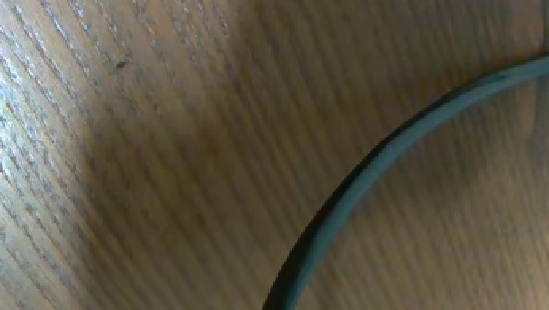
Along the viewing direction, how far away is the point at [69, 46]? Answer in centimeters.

Its depth is about 9.7 cm.

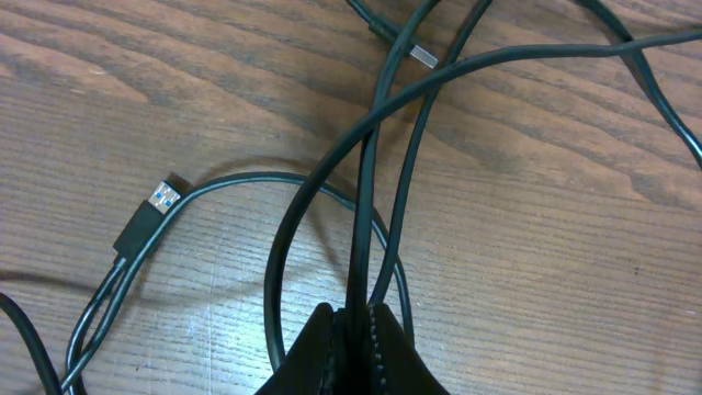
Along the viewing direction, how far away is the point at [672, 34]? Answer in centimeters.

Its depth is about 17.5 cm.

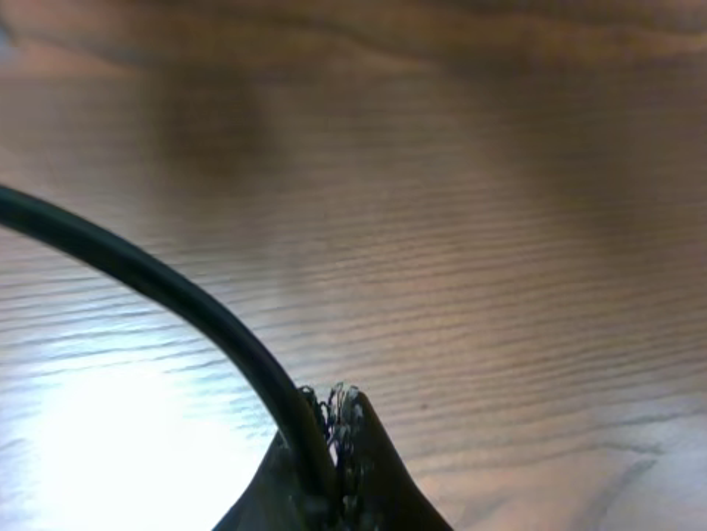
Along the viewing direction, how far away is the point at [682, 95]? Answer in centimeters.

Its depth is about 21.9 cm.

